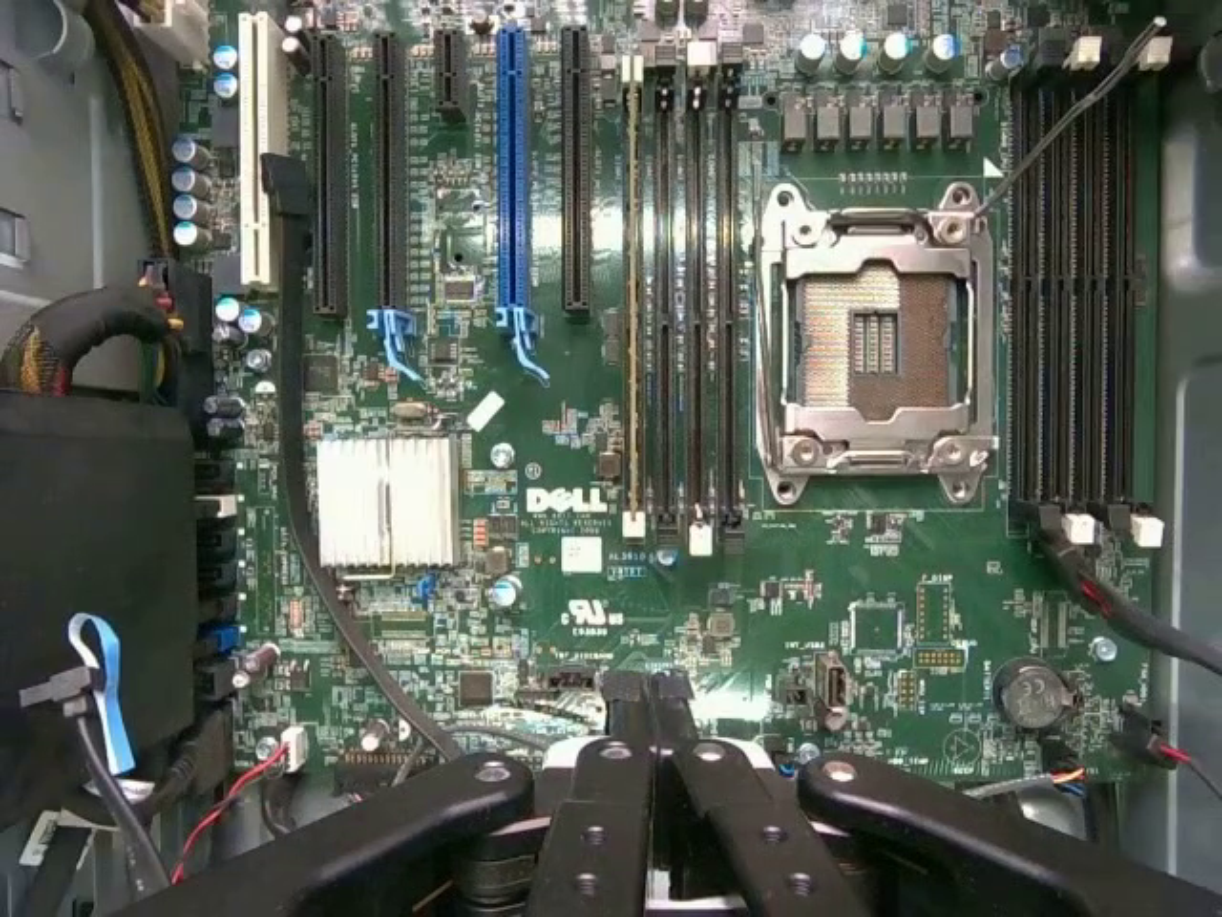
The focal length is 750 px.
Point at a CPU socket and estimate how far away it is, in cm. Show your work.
Location: (875, 329)
Endpoints: (875, 209), (875, 474)
Size in the image = 474 - 209 = 265 px
Actual size ~ 8.4 cm
Distance = focal length * actual size / size in the image = 750 * 8.4 / 265 = 23.8 cm
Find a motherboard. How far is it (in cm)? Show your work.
Location: (697, 381)
Endpoints: (222, 391), (1152, 391)
Size in the image = 1152 - 222 = 930 px
Actual size ~ 30.7 cm
Distance = focal length * actual size / size in the image = 750 * 30.7 / 930 = 24.8 cm
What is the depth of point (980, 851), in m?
0.084
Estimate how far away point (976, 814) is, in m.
0.091
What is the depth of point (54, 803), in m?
0.178
